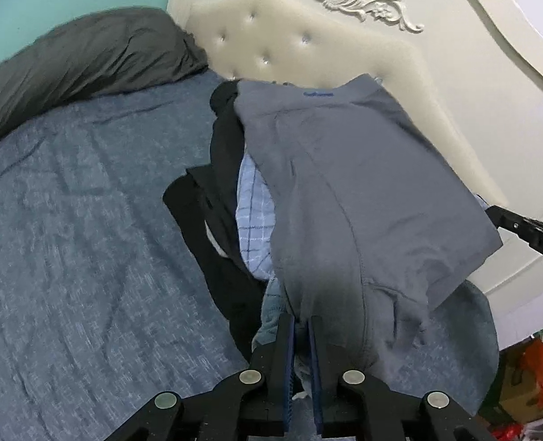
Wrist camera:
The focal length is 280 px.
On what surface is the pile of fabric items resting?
The pile is resting on a bed covered with a dark grey-blue sheet.

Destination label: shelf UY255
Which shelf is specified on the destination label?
Shelf UY255

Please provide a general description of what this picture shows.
The picture shows a black gripper at a grey piece of fabric on top of a pile of clothing, with a pillow and a cream tufted panel also in view.

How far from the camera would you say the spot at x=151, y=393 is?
0.281 meters or so.

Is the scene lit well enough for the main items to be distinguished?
Yes, the scene is lit well enough for the main items to be seen clearly.

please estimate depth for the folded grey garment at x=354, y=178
0.191 meters from the camera.

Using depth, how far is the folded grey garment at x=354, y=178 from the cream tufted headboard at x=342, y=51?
I get 0.434 meters.

